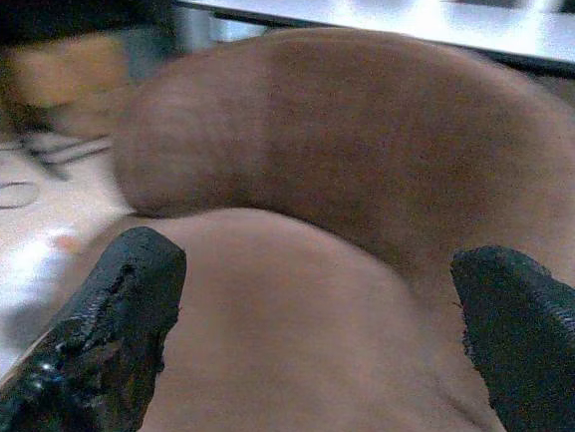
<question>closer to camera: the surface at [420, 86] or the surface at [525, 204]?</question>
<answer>surface at [525, 204]</answer>
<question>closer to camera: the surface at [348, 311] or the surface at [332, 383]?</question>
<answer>surface at [332, 383]</answer>
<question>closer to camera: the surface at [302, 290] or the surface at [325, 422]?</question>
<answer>surface at [325, 422]</answer>
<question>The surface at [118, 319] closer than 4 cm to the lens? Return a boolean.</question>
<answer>false</answer>
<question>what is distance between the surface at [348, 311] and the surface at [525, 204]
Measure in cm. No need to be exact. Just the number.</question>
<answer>29</answer>
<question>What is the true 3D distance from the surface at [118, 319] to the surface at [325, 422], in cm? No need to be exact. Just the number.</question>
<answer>49</answer>
